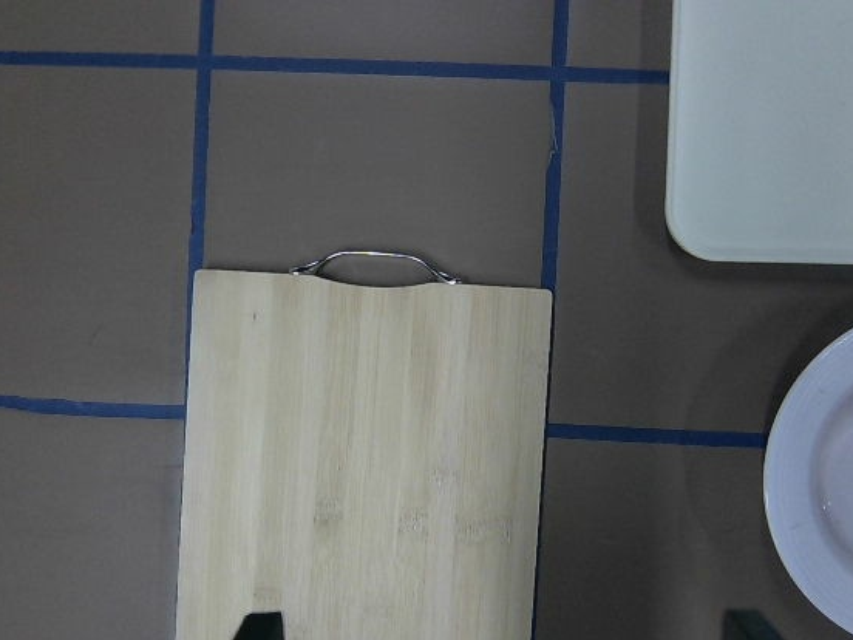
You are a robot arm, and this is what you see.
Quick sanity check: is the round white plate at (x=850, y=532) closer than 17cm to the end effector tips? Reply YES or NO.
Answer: NO.
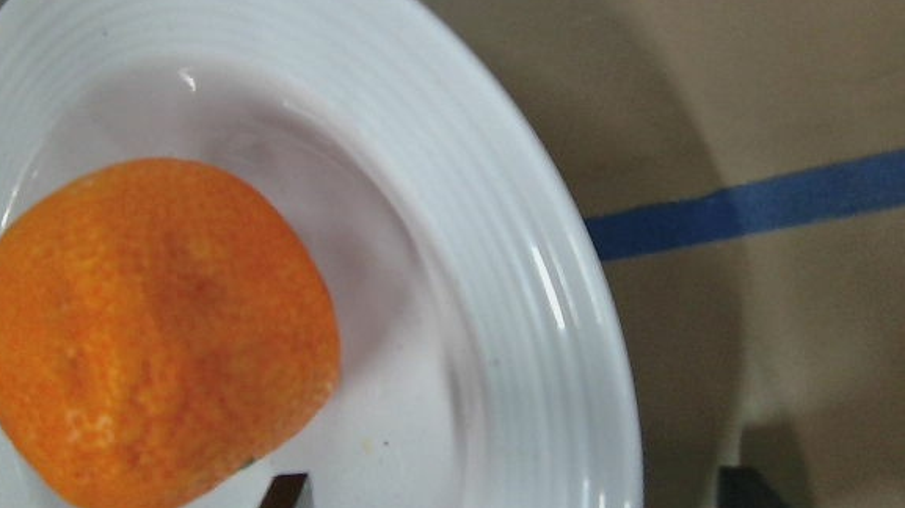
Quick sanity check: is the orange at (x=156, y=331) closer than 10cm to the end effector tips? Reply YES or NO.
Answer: YES.
